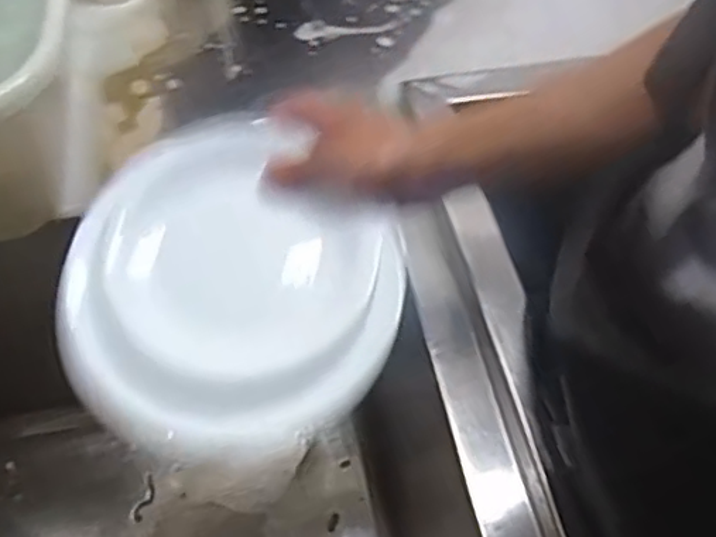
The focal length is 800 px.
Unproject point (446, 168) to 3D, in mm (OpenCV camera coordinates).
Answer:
(59, -67, 530)

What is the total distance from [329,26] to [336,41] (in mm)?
20

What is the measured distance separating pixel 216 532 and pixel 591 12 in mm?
687

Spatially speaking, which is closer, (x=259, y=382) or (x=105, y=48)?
(x=259, y=382)

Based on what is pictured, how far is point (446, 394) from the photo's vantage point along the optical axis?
1.964 feet

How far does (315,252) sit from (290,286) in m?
0.030

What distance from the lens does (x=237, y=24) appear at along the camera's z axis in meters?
0.799

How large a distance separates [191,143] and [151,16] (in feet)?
0.919

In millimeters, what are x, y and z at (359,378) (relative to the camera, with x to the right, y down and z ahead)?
(0, 70, 524)

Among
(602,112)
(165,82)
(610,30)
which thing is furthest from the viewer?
(610,30)

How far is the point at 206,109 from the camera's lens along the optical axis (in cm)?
73.7

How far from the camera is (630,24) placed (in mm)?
849

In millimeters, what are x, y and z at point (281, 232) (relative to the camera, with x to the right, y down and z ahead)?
(-55, -26, 564)

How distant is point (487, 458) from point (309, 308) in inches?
6.98

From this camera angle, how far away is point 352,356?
1.720 ft

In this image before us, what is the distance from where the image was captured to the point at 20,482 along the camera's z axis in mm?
894

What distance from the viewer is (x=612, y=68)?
19.46 inches

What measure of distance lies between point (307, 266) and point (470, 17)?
402 mm

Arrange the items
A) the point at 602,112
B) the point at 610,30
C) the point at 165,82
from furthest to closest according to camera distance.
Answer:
1. the point at 610,30
2. the point at 165,82
3. the point at 602,112

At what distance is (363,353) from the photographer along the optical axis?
525 mm

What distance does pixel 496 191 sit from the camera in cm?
56.9

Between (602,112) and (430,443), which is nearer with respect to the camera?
(602,112)

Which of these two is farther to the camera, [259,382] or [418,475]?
[418,475]
